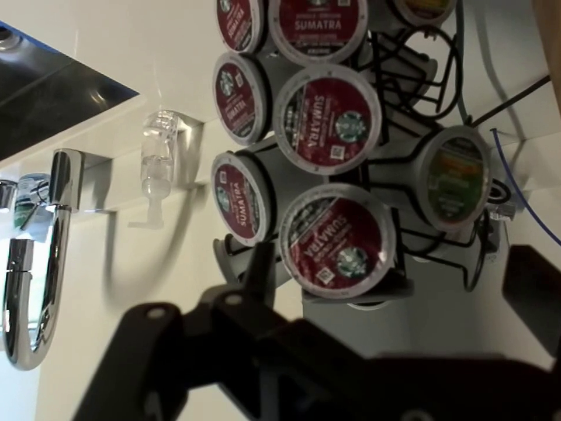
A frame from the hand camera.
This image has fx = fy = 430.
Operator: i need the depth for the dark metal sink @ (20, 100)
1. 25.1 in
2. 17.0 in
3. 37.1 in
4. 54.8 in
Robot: 3.
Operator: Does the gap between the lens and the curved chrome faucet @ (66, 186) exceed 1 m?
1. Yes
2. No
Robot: 2.
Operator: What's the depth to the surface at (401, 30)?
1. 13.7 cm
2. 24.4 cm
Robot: 2.
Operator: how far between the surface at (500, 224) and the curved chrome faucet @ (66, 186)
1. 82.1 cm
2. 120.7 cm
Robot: 1.
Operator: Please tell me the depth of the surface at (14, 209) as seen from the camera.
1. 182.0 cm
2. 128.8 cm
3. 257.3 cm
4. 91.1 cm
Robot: 4.
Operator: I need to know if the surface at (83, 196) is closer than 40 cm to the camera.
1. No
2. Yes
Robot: 1.
